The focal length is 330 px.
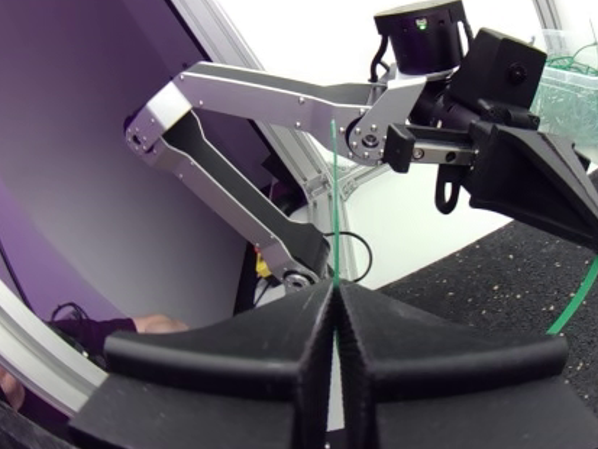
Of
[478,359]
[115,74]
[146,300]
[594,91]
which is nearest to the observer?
[478,359]

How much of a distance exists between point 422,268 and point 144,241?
1.448 metres

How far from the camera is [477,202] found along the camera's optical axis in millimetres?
162

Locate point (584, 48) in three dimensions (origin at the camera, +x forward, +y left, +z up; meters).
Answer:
(0.354, -0.499, 0.308)

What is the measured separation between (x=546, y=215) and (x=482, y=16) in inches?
27.87

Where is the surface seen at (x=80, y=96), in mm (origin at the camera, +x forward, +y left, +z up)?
(1410, 1221, 655)

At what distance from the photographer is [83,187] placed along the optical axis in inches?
51.25

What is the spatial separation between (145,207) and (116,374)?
1.799 meters

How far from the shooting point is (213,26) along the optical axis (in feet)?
1.884

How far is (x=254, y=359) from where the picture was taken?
4.2 cm

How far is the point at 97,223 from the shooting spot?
1314mm

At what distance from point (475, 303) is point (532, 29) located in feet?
2.322

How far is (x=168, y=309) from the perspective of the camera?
1.501m

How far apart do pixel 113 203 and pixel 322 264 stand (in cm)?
140.2

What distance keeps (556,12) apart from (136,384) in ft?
3.094

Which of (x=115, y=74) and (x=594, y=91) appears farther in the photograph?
(x=115, y=74)

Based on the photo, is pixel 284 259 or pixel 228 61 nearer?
pixel 284 259

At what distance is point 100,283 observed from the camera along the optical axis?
1195 mm

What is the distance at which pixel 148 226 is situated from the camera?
1613 mm

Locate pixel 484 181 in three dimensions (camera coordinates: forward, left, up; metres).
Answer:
(0.154, -0.098, 0.022)

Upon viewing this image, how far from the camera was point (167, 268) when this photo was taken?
63.63 inches

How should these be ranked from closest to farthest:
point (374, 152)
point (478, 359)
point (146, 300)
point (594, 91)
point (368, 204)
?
1. point (478, 359)
2. point (374, 152)
3. point (594, 91)
4. point (368, 204)
5. point (146, 300)

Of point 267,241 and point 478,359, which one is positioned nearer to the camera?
point 478,359
